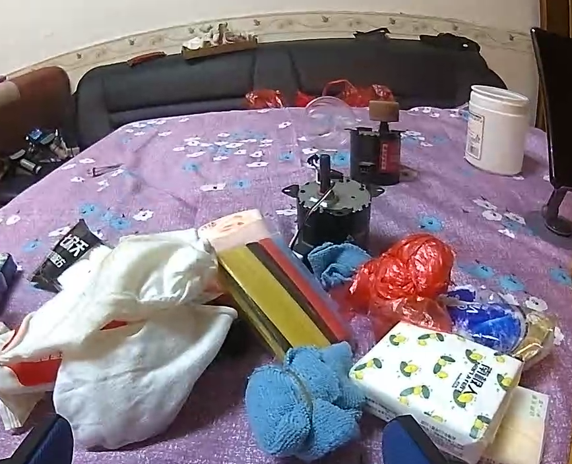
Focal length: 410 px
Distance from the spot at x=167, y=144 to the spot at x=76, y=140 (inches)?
48.6
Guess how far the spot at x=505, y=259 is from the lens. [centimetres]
32.0
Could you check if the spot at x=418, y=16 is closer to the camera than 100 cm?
no
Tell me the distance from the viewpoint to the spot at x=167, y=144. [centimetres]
65.1
